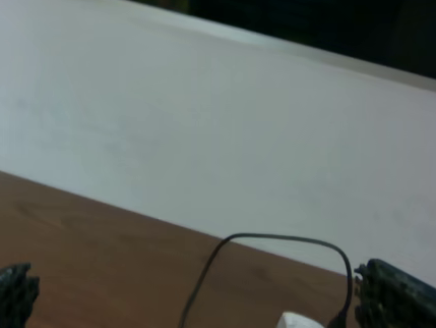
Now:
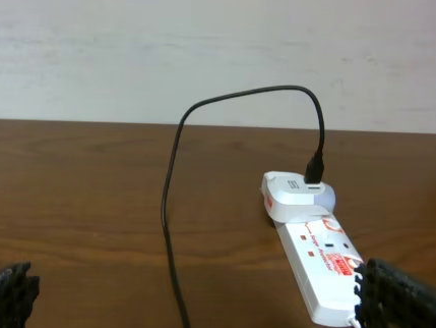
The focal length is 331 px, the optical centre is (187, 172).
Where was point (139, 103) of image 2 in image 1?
[177, 205]
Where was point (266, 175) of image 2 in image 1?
[285, 317]
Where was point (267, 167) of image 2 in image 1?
[287, 305]
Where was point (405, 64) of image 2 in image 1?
[434, 234]
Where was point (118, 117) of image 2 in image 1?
[154, 213]
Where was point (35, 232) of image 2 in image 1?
[54, 316]
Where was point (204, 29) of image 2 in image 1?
[252, 158]
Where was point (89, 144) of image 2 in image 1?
[122, 233]
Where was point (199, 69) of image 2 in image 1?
[239, 191]
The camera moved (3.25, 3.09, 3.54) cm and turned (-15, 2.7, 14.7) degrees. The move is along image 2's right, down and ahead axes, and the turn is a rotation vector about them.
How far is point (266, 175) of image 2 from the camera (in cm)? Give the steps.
In image 1: (285, 317)
Lens distortion: small
With the camera's turn undone = (285, 317) rotated by (15, -2.7, -14.7) degrees = (283, 197)
Parallax in y = 197 - 175 = 22 px
Pixels from centre = 197 - 172 = 25 px
Depth = (focal length · move down - pixels from centre · move ahead) / parallax = (331 · 3.09 - 25 · 3.54) / 22 = (1022.79 - 88.5) / 22 = 934.29 / 22 = 42.5 cm
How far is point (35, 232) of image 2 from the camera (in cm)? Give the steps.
In image 1: (54, 316)
Lens distortion: small
With the camera's turn undone = (54, 316) rotated by (15, -2.7, -14.7) degrees = (76, 252)
Parallax in x = 76 - 35 = 41 px
Pixels from centre = 76 - 187 = -111 px
Depth = (focal length · move right - pixels from centre · move ahead) / parallax = (331 · 3.25 - (-111) · 3.54) / 41 = (1075.75 - (-392.94)) / 41 = 1468.69 / 41 = 35.8 cm
